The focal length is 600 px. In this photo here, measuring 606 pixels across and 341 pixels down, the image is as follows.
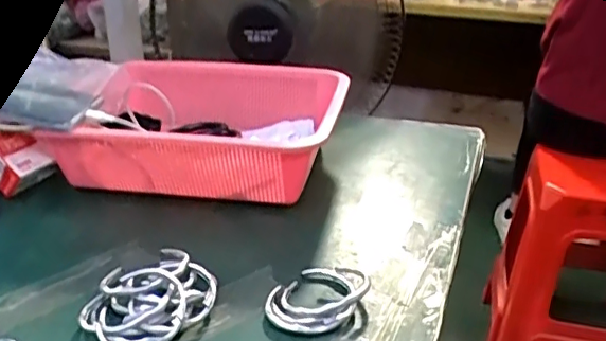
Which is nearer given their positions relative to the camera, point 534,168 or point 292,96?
point 292,96

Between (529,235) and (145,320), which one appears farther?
(529,235)

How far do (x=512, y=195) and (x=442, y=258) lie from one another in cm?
138.5

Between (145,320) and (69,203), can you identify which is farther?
(69,203)

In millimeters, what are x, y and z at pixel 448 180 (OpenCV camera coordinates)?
(155, 11, 641)

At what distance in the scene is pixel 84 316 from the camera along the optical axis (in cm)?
43.0

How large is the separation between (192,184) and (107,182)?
8.8 cm

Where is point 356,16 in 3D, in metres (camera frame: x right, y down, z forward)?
(0.073, -0.211, 0.823)

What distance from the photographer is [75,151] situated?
57.8cm

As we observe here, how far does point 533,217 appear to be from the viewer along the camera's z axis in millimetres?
1176

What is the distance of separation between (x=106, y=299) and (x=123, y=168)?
6.65 inches

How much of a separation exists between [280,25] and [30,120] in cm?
36.7

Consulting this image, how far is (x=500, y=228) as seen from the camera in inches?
73.06

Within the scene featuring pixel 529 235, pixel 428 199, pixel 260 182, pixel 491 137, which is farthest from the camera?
pixel 491 137

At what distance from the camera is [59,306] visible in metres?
0.458

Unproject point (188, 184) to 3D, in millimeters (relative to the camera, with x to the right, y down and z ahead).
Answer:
(-110, 14, 577)

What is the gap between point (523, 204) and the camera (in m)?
1.272

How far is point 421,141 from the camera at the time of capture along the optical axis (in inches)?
27.72

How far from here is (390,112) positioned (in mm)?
1896

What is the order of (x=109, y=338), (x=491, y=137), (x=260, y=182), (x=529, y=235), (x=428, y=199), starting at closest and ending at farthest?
(x=109, y=338) → (x=260, y=182) → (x=428, y=199) → (x=529, y=235) → (x=491, y=137)

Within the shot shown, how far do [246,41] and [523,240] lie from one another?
2.407 feet

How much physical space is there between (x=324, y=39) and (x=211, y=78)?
0.248 metres

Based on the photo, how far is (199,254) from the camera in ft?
1.645
